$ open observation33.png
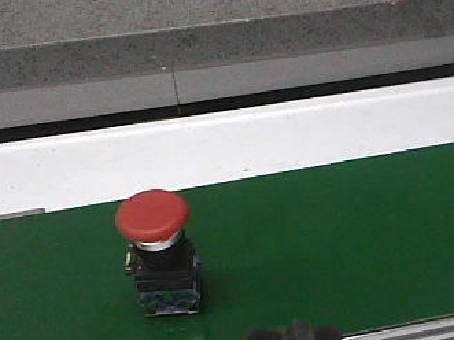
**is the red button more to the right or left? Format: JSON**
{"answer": "left"}

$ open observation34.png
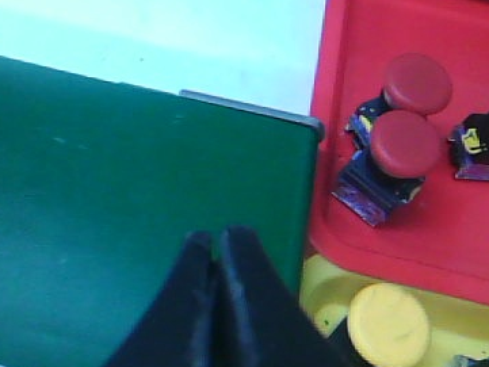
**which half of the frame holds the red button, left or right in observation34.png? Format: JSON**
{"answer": "right"}

